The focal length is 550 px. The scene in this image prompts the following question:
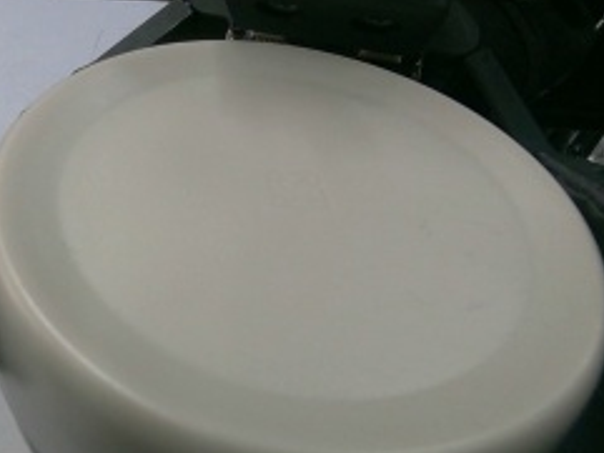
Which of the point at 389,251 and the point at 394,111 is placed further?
the point at 394,111

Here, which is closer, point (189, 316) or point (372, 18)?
point (189, 316)

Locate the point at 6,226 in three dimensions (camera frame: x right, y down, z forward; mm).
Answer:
(-37, 0, 64)

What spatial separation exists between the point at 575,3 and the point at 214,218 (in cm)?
30.3

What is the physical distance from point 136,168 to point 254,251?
2.2 cm

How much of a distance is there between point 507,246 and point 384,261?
1.8cm

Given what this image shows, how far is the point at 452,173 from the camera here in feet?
0.285

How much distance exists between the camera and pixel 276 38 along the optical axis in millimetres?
119

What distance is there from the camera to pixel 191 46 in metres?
0.098

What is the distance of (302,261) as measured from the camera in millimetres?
70

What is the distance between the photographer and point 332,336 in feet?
0.208

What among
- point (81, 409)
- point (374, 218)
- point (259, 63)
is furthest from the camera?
point (259, 63)

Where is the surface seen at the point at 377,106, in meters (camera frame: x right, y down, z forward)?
(0.013, -0.021, 0.096)

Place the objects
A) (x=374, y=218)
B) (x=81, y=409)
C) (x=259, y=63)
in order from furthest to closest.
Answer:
(x=259, y=63), (x=374, y=218), (x=81, y=409)

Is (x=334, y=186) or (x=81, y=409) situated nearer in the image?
(x=81, y=409)

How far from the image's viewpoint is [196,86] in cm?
9.0

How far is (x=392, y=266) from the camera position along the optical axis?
7.3cm

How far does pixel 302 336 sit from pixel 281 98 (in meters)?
0.045

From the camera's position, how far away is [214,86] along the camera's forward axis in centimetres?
9.1

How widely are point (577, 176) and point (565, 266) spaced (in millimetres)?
25

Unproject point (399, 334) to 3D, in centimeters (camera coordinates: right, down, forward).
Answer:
(1.1, 1.3, 6.6)

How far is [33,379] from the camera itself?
0.059 meters
